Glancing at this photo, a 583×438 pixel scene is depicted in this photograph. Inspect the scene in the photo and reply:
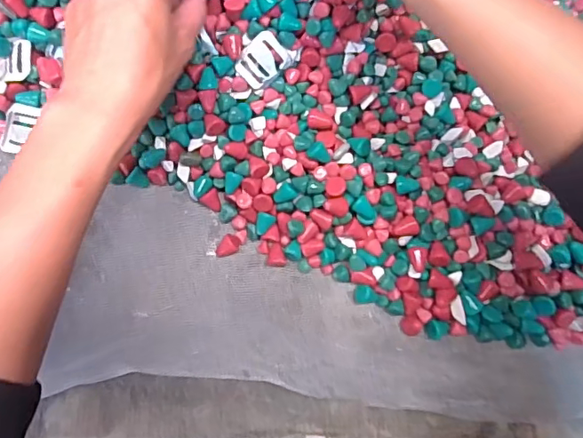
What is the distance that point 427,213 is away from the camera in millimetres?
366

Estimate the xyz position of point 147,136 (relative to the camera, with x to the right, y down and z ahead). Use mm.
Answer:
(-106, -62, 351)

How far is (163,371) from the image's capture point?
0.351 meters

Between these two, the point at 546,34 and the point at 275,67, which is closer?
the point at 546,34

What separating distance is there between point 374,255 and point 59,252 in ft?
0.712

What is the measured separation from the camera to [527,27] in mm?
224

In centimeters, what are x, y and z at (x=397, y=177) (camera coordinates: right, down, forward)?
(7.4, -3.2, 36.0)

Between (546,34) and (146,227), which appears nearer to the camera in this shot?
(546,34)

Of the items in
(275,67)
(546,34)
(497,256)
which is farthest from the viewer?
(497,256)

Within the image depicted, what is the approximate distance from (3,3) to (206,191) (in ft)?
0.611

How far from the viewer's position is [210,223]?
0.372 m

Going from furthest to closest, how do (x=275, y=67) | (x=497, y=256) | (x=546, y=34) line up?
1. (x=497, y=256)
2. (x=275, y=67)
3. (x=546, y=34)

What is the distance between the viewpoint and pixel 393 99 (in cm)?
38.0

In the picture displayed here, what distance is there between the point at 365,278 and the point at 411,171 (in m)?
0.083

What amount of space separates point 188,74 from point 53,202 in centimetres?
14.2

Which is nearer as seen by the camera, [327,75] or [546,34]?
[546,34]

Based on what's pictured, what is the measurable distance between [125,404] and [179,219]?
0.434ft

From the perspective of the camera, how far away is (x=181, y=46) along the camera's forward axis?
26.8cm

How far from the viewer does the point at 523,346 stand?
1.289 ft

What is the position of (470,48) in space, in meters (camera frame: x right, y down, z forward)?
(0.087, -0.084, 0.240)

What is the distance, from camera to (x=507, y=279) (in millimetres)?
384

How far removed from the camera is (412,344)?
388mm
